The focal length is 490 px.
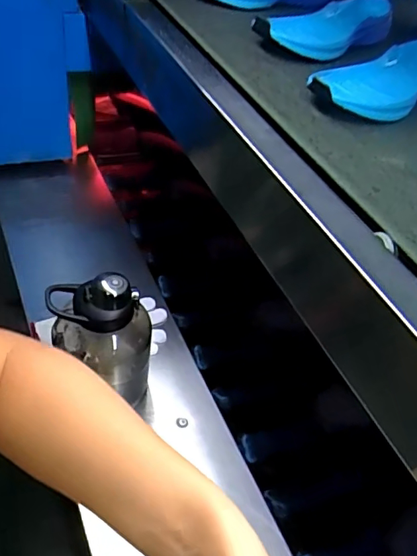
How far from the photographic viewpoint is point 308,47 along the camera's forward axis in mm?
666

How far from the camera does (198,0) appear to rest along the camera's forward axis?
775 mm

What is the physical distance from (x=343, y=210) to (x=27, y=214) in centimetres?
75.9

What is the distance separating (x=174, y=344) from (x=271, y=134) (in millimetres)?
425

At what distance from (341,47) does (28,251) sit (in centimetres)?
64.9

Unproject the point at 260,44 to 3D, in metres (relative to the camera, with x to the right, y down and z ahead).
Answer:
(0.071, -0.317, 0.702)

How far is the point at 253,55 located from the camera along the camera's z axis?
2.256 ft

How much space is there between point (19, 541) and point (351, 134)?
1.19m

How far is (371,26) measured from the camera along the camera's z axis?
0.76m

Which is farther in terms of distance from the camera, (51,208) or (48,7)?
(48,7)

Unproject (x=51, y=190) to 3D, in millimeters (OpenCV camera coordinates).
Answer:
(-337, -185, 1071)

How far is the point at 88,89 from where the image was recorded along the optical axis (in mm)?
1164

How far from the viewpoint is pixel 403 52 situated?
67.4cm

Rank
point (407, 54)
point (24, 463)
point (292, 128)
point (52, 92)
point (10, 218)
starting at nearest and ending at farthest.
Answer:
point (24, 463), point (292, 128), point (407, 54), point (10, 218), point (52, 92)

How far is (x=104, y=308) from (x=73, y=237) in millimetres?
446

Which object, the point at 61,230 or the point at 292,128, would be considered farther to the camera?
the point at 61,230

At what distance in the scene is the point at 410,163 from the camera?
0.53 meters

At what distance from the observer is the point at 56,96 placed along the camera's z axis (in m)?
1.56

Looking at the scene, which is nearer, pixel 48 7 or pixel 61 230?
pixel 61 230

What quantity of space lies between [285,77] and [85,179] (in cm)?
60.5

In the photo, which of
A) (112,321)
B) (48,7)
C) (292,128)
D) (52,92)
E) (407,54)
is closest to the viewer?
(292,128)

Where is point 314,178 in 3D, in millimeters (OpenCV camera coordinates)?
(100, -93, 475)

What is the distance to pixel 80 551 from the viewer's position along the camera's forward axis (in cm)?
117.2
